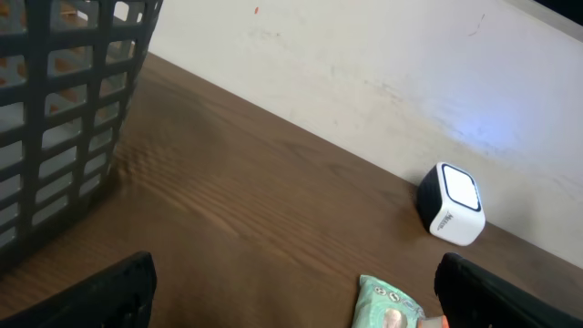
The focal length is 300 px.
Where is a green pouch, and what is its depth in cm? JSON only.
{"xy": [387, 310], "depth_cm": 28.4}
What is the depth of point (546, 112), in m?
0.523
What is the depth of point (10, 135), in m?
0.133
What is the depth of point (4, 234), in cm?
17.5
